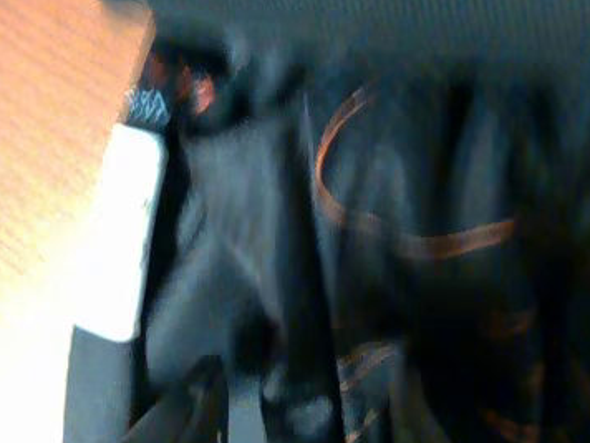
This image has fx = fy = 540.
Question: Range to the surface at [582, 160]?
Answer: 8.9 cm.

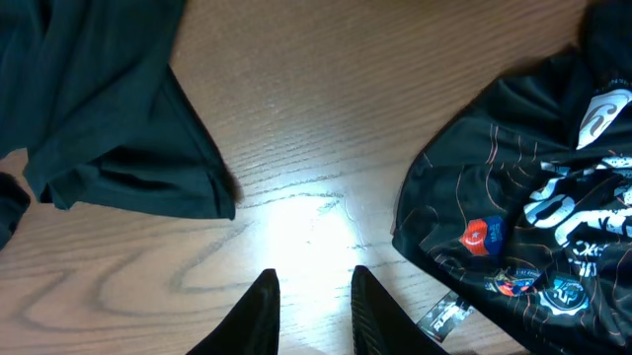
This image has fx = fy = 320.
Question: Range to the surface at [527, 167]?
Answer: 24.0 cm.

